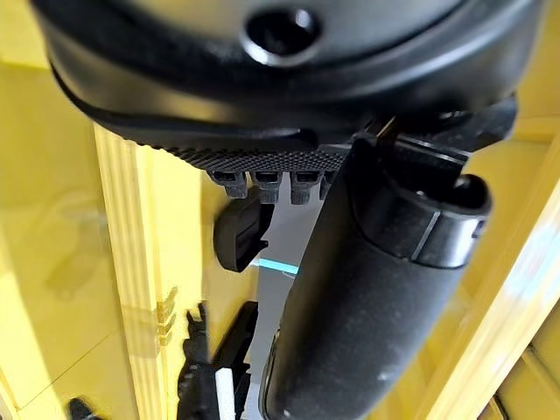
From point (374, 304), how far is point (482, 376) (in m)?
0.324

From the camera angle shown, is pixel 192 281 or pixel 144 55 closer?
pixel 144 55

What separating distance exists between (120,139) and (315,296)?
290mm

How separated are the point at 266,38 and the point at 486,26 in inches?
1.34

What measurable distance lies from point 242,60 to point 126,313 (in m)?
0.431

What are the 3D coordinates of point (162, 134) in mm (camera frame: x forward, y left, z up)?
(67, 33, 22)

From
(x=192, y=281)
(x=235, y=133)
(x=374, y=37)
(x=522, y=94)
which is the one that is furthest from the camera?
(x=192, y=281)

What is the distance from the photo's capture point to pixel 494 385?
0.937ft

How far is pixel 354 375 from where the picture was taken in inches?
3.18

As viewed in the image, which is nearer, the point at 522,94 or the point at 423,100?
the point at 423,100

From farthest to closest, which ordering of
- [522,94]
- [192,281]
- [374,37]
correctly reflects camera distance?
1. [192,281]
2. [522,94]
3. [374,37]

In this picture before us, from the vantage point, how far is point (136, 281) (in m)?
0.343

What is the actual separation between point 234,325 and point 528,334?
568mm

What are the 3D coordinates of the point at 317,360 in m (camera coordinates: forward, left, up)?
(0.082, -0.008, -0.043)

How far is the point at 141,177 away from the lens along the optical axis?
28.3 centimetres

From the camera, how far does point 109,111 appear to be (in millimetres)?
60

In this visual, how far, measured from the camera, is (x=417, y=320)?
0.069 meters

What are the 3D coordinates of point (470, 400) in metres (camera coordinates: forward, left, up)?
(0.301, -0.205, -0.206)

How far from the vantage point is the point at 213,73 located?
0.049 metres

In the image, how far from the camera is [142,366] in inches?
16.08

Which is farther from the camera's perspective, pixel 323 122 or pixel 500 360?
pixel 500 360

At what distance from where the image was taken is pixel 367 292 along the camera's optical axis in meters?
0.066

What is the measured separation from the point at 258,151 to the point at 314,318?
2.04 inches
